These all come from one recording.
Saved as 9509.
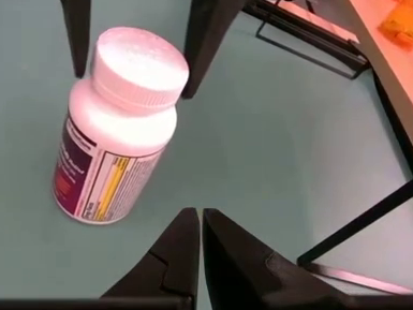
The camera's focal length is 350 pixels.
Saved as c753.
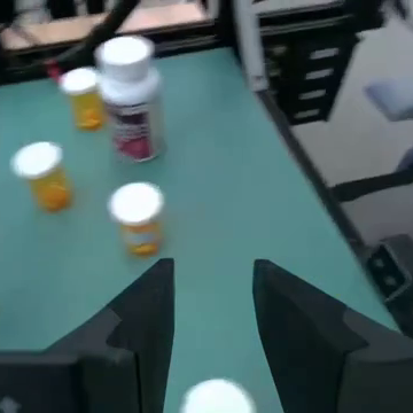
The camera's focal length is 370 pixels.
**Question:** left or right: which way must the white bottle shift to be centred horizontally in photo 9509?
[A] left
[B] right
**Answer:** [B] right

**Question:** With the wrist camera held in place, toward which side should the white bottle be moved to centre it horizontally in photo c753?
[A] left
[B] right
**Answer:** [B] right

